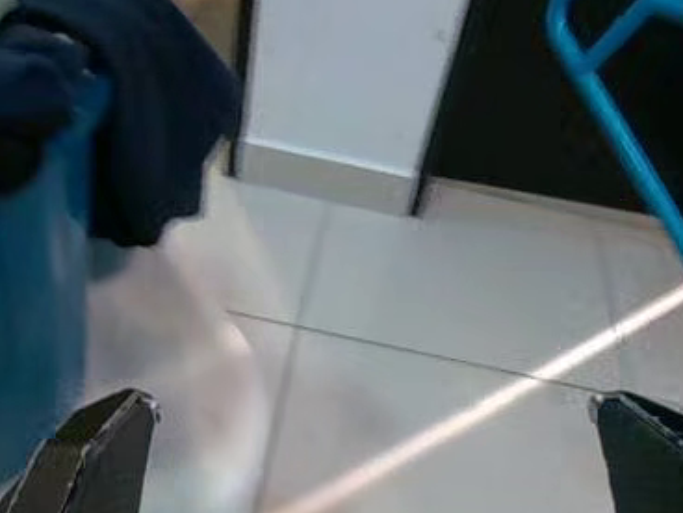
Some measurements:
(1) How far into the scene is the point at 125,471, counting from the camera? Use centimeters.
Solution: 9.5
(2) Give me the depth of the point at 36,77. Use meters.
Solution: 0.304
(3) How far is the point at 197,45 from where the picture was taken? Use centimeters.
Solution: 43.9
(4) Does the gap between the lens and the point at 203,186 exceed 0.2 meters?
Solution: Yes.
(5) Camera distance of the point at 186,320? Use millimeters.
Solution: 627
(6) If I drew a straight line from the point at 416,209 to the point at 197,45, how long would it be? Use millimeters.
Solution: 1008
